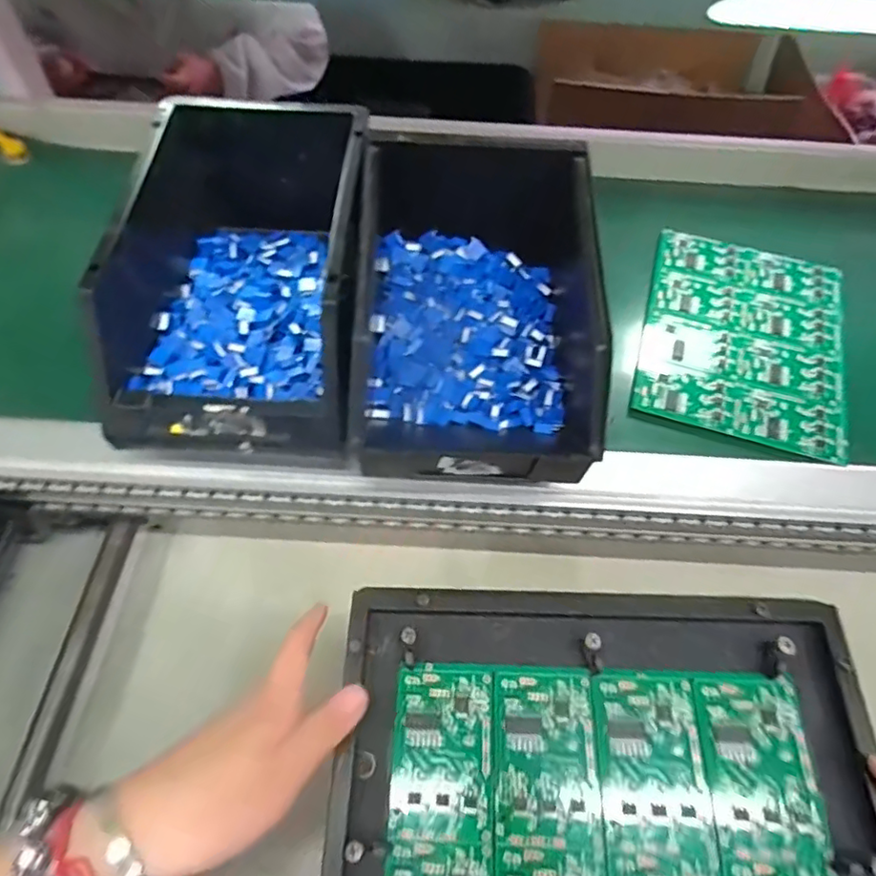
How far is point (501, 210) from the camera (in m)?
0.347
